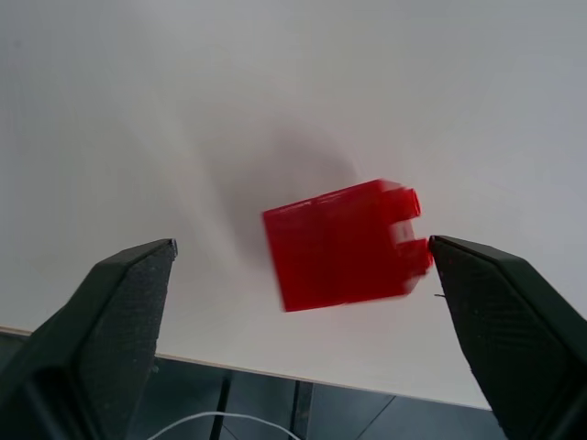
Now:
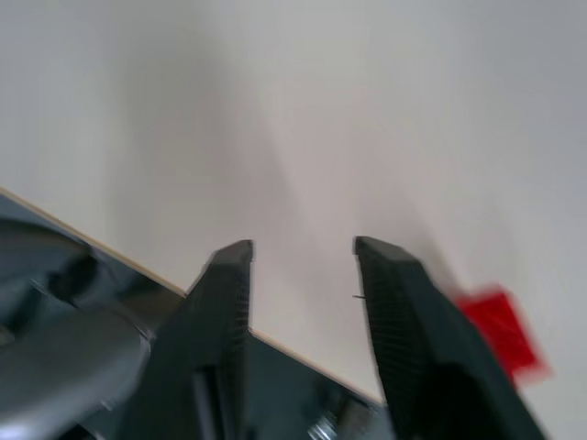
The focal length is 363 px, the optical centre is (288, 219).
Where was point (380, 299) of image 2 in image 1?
on the gripper
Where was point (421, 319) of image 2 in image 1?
on the gripper
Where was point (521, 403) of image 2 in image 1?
on the gripper
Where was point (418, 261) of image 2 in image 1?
on the gripper
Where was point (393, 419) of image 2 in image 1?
on the gripper
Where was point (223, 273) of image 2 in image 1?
on the gripper
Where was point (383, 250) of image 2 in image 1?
on the gripper
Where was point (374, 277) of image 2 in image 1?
on the gripper
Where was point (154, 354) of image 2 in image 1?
on the gripper
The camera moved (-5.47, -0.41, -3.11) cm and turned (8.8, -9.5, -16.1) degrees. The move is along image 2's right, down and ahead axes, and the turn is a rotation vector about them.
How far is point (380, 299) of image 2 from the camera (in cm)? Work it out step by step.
In image 1: it moves with the camera, so can't triangulate
Estimated depth ≈ 8.0 cm
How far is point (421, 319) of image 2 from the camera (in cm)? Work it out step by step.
In image 1: it moves with the camera, so can't triangulate
Estimated depth ≈ 6.2 cm
